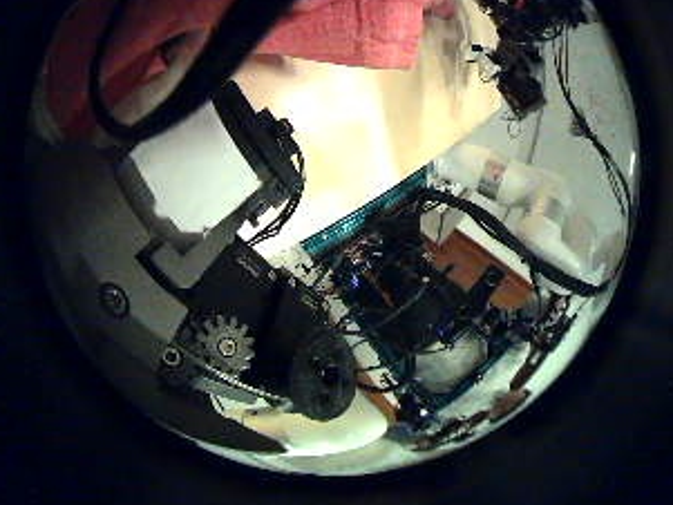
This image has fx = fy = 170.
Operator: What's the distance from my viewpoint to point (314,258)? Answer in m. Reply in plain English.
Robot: The range from the camera to point (314,258) is 0.370 meters.
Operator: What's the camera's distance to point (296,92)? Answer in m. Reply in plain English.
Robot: The photo places point (296,92) at a depth of 0.094 meters.
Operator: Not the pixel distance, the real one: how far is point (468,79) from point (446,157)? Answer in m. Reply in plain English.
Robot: Measured point to point, point (468,79) and point (446,157) are 0.177 meters apart.
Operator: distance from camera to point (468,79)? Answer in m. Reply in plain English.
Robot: In camera coordinates, point (468,79) has a depth of 0.149 meters.
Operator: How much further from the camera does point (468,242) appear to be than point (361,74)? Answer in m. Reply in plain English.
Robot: The difference in camera distance, point (468,242) minus point (361,74), is 1.340 meters.
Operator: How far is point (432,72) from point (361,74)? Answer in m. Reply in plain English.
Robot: A straight line from point (432,72) to point (361,74) would be 0.134 meters long.
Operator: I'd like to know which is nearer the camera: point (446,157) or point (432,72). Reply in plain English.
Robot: Comparing point (446,157) and point (432,72), the smaller distance from the camera belongs to point (432,72).
